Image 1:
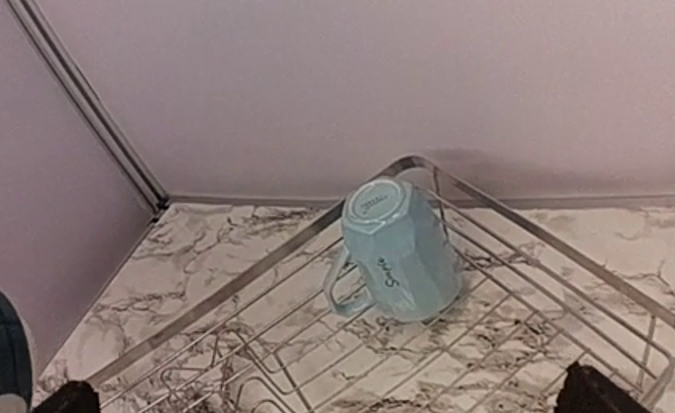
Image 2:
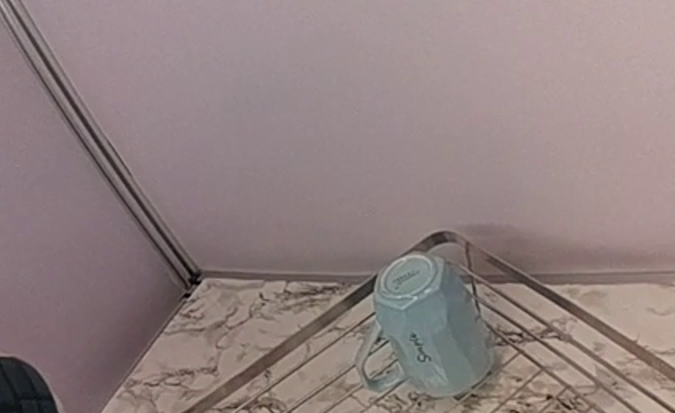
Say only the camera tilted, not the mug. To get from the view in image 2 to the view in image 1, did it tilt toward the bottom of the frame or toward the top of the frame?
Toward the bottom of the frame.
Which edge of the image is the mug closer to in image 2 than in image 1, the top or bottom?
Bottom.
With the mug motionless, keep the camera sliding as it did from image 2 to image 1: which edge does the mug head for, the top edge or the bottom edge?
The top edge.
